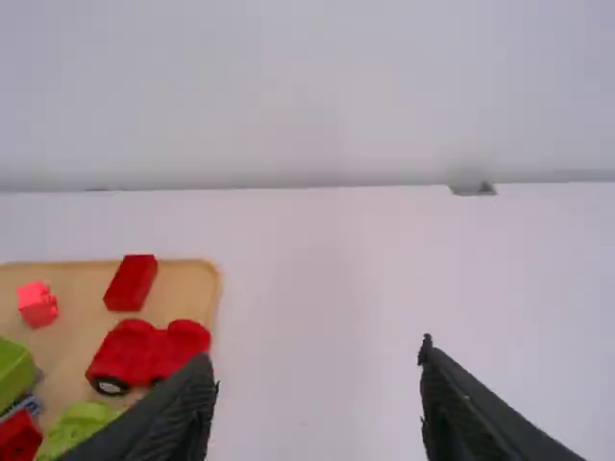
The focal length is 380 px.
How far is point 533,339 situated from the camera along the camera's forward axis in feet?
1.18

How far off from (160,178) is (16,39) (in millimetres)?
230

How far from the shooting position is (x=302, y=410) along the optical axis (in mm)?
307

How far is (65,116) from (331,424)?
519 mm

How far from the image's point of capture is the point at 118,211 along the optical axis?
0.52 metres

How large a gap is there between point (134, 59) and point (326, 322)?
1.315 ft

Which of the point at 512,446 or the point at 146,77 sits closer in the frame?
the point at 512,446

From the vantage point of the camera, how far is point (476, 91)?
1.662ft

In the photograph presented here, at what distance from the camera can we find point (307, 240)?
1.545ft

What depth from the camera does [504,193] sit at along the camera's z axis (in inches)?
21.72

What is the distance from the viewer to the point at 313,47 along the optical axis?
18.37 inches

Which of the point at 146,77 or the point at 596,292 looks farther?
the point at 146,77

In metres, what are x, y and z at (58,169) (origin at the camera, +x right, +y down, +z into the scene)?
(-0.388, -0.098, 0.560)

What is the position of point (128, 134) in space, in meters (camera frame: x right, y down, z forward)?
(-0.267, -0.141, 0.530)

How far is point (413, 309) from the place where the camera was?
387 millimetres

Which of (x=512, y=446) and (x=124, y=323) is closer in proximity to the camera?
(x=512, y=446)

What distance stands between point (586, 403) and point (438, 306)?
5.62 inches

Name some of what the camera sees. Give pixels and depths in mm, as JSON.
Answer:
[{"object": "red brick", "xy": [131, 282], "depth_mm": 382}]
